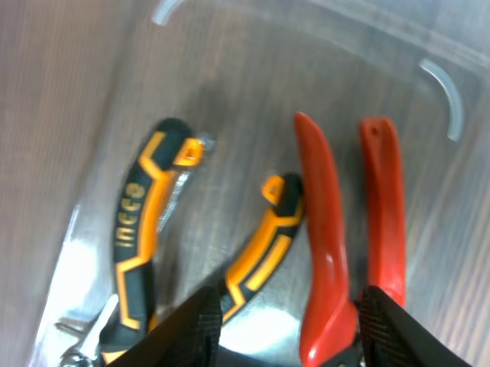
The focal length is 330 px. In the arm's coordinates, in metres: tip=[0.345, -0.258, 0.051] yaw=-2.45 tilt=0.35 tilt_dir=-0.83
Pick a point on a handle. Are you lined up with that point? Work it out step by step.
Handle: at (250, 270)
Going straight down, the gripper lands at: (293, 255)
Error right in the picture: about -0.017 m
Error up in the picture: about -0.005 m
Picture right, in the arm's axes = (cos(yaw), sin(yaw)) = (cos(-2.45), sin(-2.45)) = (-0.770, -0.638)
Picture up, in the arm's axes = (-sin(yaw), cos(yaw)) = (0.638, -0.770)
Move = error right * picture right + error up * picture up = -0.017 * (-0.770, -0.638) + (-0.005) * (0.638, -0.770) = (0.010, 0.015) m
Target = tip + move = (0.345, -0.258) + (0.010, 0.015) = (0.355, -0.243) m
Distance to move = sqrt(0.010^2 + 0.015^2) = 0.018 m
Lined up (within 0.02 m)? 0.018 < 0.02, so yes
